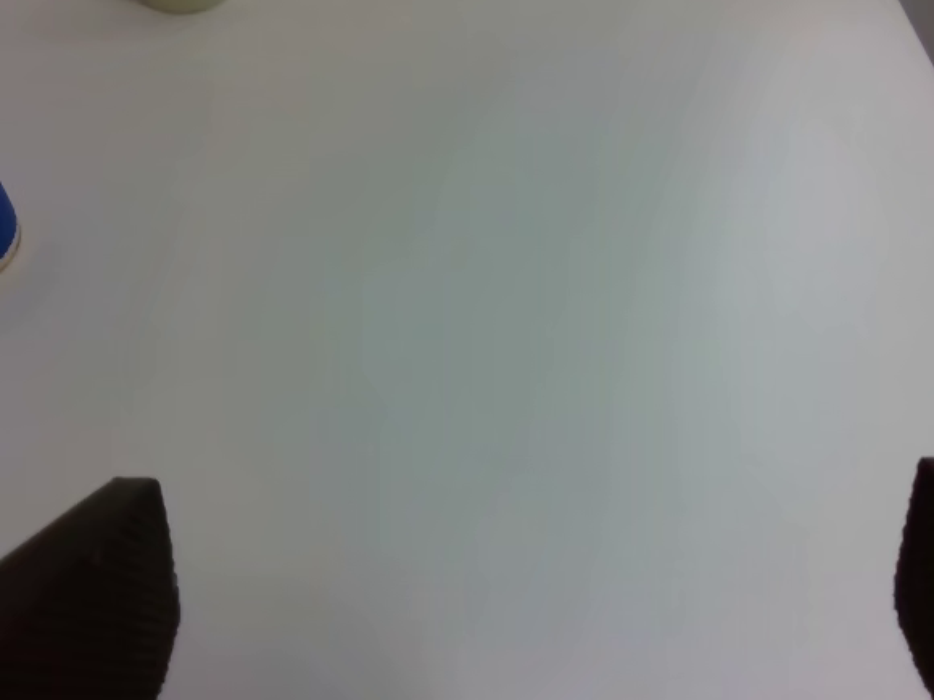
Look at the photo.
**Question:** Lateral offset, tool tip to the blue-sleeved cup @ (5,226)? A rough figure will do.
**Answer:** Left: 20 cm

**Question:** How far forward is the blue-sleeved cup @ (5,226), measured from the fingertips along where the gripper points? A rough figure will do.
**Answer:** ~28 cm

